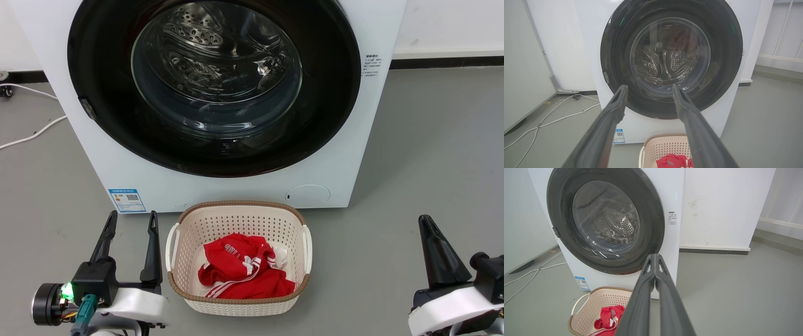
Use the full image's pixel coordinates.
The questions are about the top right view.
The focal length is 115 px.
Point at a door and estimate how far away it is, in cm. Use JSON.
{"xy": [616, 58], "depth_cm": 40.4}
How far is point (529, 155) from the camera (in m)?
0.611
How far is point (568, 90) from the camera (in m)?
1.117
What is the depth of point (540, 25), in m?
0.872
